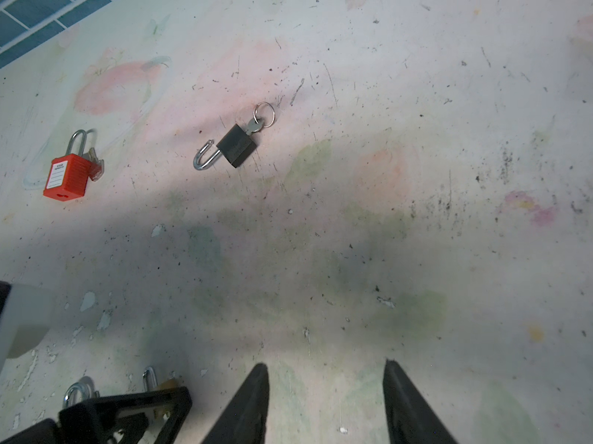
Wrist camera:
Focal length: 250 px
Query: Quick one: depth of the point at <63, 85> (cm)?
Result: Approximately 44.1 centimetres.
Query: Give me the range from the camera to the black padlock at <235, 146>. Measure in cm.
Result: I'd say 23.7 centimetres.
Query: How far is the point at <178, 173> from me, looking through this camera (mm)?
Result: Its depth is about 278 millimetres.
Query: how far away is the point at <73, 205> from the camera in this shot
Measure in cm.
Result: The point at <73, 205> sits about 33.7 centimetres away.
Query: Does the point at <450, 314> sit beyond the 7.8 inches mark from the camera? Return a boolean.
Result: False
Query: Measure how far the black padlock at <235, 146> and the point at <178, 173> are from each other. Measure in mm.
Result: They're about 81 millimetres apart.
